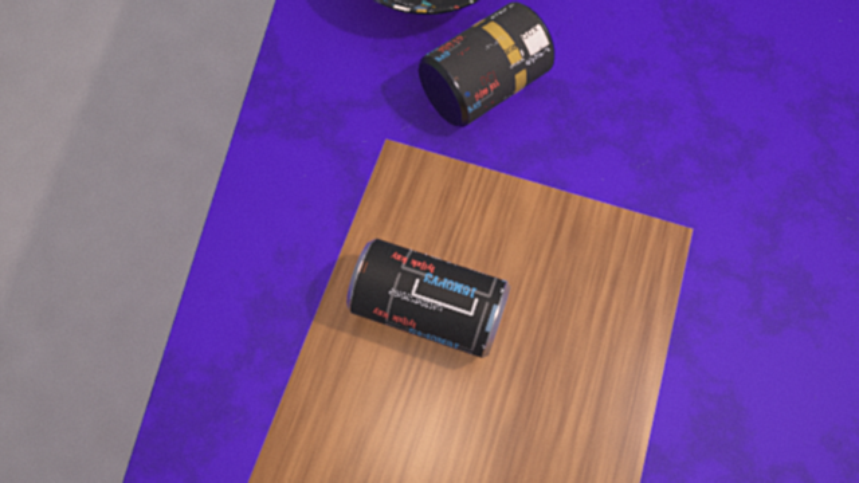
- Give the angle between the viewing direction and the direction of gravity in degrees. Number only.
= 22
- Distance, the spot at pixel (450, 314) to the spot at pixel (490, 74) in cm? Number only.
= 22.2
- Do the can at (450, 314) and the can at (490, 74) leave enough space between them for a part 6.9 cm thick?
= yes
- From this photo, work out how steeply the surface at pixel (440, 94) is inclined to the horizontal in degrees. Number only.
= 90
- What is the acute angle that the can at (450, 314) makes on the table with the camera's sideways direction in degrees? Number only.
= 19
